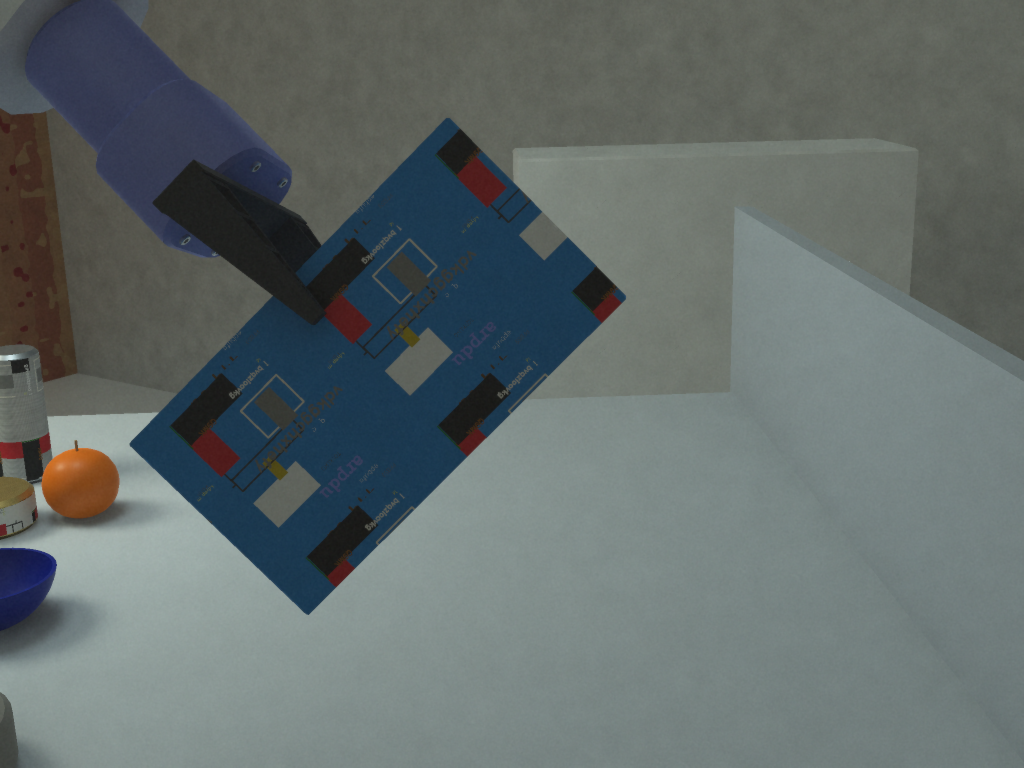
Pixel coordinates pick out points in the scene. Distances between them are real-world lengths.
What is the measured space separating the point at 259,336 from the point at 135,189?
0.075 metres

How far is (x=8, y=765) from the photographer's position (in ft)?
2.442

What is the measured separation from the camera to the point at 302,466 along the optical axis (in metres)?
0.470

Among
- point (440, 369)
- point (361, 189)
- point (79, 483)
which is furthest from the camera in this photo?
point (361, 189)

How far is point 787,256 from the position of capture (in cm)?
123.6

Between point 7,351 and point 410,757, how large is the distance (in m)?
0.689

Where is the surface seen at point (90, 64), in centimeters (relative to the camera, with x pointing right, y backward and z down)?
(-16.5, -49.0, -12.5)

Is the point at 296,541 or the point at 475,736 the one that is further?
the point at 475,736

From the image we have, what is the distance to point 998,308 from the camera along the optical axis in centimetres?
264.3

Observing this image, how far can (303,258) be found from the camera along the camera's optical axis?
0.542 m

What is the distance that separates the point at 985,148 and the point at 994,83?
0.131m

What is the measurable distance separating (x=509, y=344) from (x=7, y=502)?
794 millimetres

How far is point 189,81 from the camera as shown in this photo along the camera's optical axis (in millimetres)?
484

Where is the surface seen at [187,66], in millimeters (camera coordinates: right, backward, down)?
(-1002, -3858, -980)

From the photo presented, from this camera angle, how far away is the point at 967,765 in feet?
2.427

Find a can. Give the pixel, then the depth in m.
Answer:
(23, 415), 1.230 m

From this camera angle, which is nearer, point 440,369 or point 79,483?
point 440,369

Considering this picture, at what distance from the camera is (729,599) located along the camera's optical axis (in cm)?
96.2
